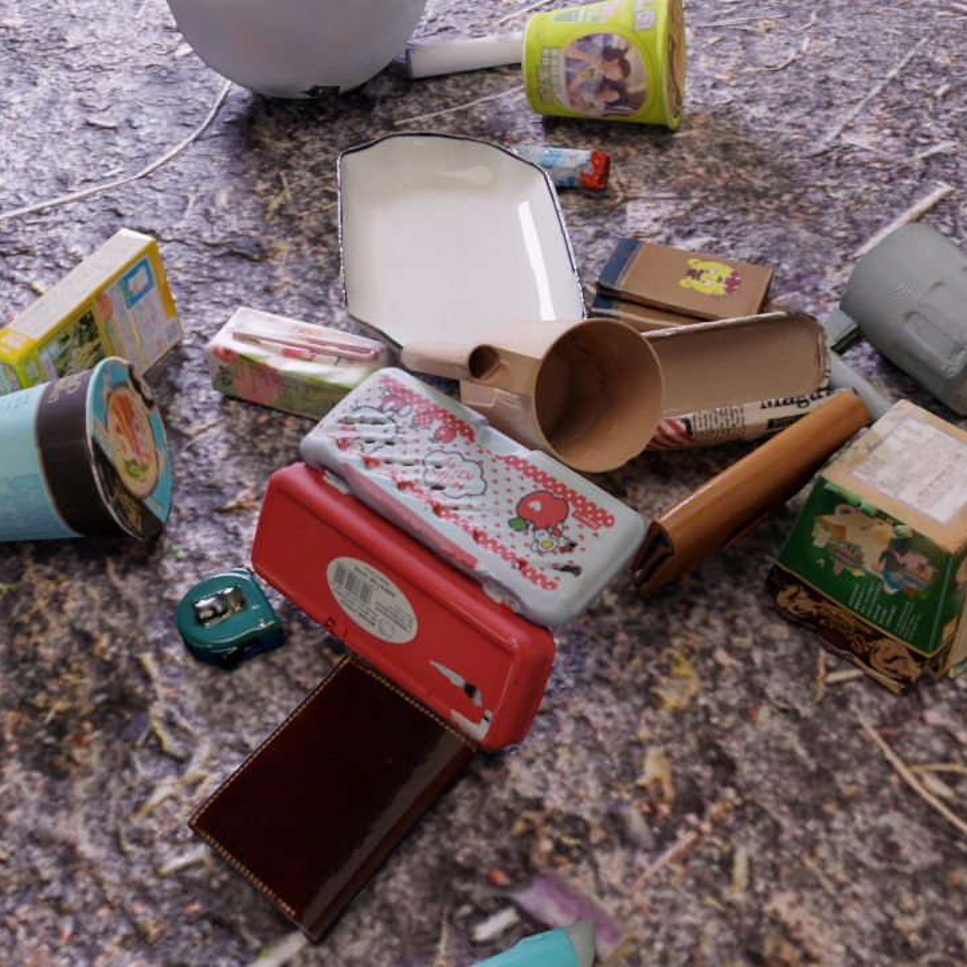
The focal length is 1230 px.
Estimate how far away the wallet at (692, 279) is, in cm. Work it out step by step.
Endpoints: (598, 275), (762, 309)
Actual size ≈ 11.7 cm
Apparent size = sqrt((762 - 598)^2 + (309 - 275)^2) = 167 px
Depth = focal length * actual size / apparent size = 1230 * 11.7 / 167 = 86.2 cm
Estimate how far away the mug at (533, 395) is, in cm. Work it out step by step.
Endpoints: (409, 343), (636, 456)
Actual size ≈ 14.5 cm
Apparent size = sqrt((636 - 409)^2 + (456 - 343)^2) = 254 px
Depth = focal length * actual size / apparent size = 1230 * 14.5 / 254 = 70.2 cm
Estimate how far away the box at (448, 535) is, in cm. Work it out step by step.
Endpoints: (271, 475), (556, 650)
Actual size ≈ 17.9 cm
Apparent size = sqrt((556 - 271)^2 + (650 - 475)^2) = 334 px
Depth = focal length * actual size / apparent size = 1230 * 17.9 / 334 = 65.9 cm
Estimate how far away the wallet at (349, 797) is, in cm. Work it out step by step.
Endpoints: (418, 702), (249, 882)
Actual size ≈ 12.3 cm
Apparent size = sqrt((418 - 249)^2 + (882 - 702)^2) = 247 px
Depth = focal length * actual size / apparent size = 1230 * 12.3 / 247 = 61.3 cm
